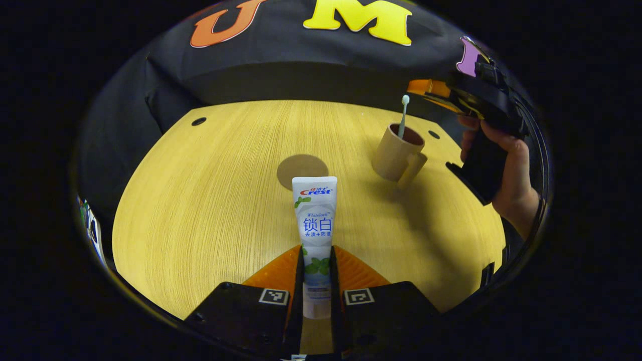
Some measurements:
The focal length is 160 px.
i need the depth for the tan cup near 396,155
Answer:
Approximately 23.1cm.
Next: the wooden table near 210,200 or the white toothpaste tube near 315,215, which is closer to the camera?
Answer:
The white toothpaste tube.
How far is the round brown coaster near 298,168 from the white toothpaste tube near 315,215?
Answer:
Approximately 15.9cm.
